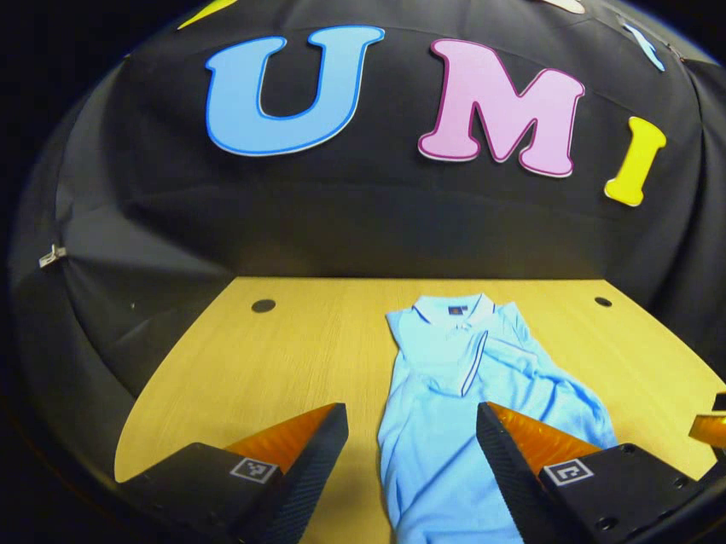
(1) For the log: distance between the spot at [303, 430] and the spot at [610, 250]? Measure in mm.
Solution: About 841 mm apart.
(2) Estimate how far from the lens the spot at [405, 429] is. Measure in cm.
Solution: Roughly 26.9 cm from the viewpoint.
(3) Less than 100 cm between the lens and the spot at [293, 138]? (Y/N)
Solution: Y.
